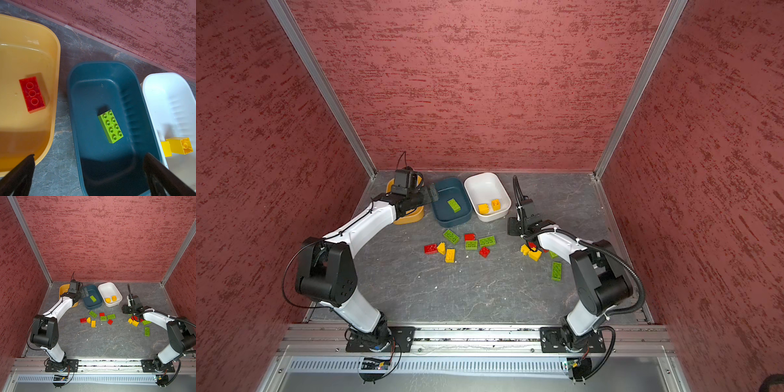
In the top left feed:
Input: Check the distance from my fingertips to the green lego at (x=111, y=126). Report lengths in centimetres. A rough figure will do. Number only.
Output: 16
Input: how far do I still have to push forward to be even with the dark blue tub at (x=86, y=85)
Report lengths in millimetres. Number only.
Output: 201
